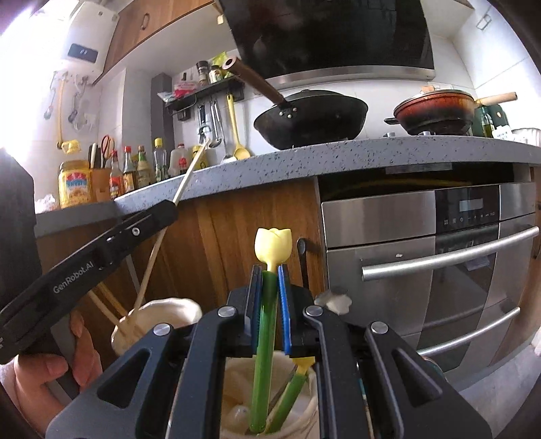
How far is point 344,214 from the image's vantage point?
12.16 inches

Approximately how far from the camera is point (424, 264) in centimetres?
24.4

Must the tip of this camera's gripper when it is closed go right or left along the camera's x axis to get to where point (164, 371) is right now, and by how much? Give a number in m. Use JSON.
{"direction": "left", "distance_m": 0.035}

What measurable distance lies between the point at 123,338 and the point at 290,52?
0.991 metres

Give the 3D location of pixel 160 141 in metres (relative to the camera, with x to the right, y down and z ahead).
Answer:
(-0.447, -0.332, 0.739)

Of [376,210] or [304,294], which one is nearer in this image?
[304,294]

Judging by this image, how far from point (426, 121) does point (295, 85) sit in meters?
0.587

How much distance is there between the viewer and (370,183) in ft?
1.166

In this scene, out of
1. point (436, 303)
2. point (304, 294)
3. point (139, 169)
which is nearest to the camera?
point (304, 294)

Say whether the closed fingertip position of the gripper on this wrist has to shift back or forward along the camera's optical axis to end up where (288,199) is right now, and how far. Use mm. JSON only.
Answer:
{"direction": "forward", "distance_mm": 199}

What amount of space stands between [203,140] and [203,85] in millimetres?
278

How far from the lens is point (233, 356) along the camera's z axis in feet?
0.217

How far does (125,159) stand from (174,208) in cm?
74.1

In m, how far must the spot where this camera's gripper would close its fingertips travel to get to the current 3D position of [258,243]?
0.025

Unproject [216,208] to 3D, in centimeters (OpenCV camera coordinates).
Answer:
(-9.2, -2.3, 36.2)

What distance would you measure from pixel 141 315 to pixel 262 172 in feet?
0.797

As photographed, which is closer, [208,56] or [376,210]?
[376,210]

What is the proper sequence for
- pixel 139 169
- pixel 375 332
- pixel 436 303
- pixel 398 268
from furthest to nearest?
pixel 139 169 → pixel 436 303 → pixel 398 268 → pixel 375 332

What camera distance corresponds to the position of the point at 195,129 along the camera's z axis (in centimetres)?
94.2

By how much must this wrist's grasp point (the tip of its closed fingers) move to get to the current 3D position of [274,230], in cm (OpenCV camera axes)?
(0.3, -3.0, 1.3)

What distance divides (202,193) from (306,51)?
78.5 cm

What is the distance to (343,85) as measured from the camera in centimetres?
74.4

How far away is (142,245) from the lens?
43.5 centimetres

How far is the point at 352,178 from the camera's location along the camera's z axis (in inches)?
13.78

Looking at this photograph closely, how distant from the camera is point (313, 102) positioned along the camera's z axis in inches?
17.24

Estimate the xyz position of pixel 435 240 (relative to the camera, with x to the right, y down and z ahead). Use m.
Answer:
(0.288, 0.033, 0.270)

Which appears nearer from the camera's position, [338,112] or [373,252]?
[373,252]
